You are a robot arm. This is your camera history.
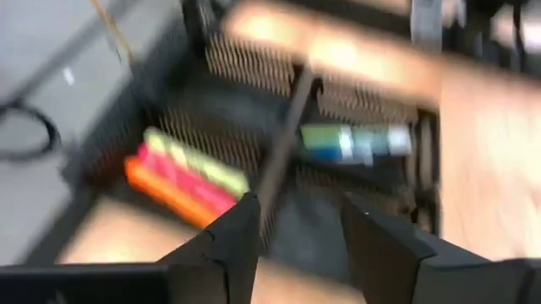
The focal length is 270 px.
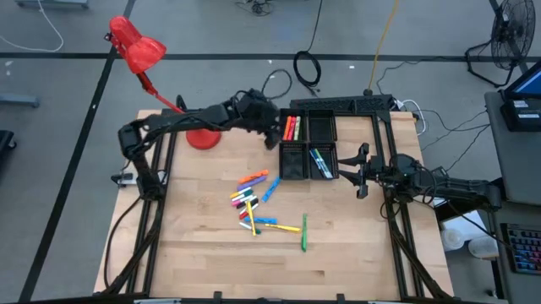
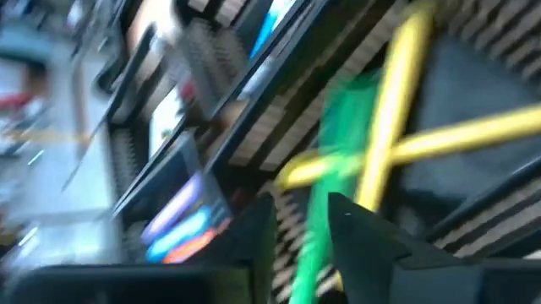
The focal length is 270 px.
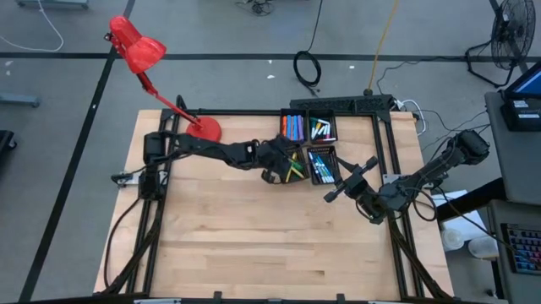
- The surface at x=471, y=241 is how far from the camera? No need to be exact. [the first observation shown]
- Along the camera's viewing axis, the surface at x=471, y=241 is 291 mm out.
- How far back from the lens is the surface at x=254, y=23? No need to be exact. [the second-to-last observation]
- Measured from the camera, the surface at x=254, y=23 is 205 mm away.
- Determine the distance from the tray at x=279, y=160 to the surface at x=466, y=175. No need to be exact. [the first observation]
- The distance from the tray at x=279, y=160 to the surface at x=466, y=175 is 243 mm.
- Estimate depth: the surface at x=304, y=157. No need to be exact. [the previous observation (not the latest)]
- By my estimate, the surface at x=304, y=157 is 172 mm from the camera.
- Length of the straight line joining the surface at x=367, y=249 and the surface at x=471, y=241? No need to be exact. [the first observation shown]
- Straight-line distance, the surface at x=367, y=249 to the surface at x=471, y=241: 287 mm.
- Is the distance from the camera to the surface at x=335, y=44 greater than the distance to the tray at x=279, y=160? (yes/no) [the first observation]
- yes
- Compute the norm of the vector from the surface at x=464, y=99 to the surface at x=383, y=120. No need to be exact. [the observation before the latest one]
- The straight-line distance between the surface at x=464, y=99 and the surface at x=383, y=120 is 37 mm.
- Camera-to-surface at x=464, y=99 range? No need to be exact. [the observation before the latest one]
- The camera sees the surface at x=464, y=99 at a depth of 120 mm.
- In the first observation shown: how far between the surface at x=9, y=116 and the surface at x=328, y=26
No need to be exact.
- A string stretched from the surface at x=9, y=116 to the surface at x=328, y=26 would measure 1496 mm.
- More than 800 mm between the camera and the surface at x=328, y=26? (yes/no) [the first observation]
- no
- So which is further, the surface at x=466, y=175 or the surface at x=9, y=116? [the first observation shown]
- Of the surface at x=466, y=175 and the surface at x=9, y=116, the more distant from the viewpoint is the surface at x=9, y=116.
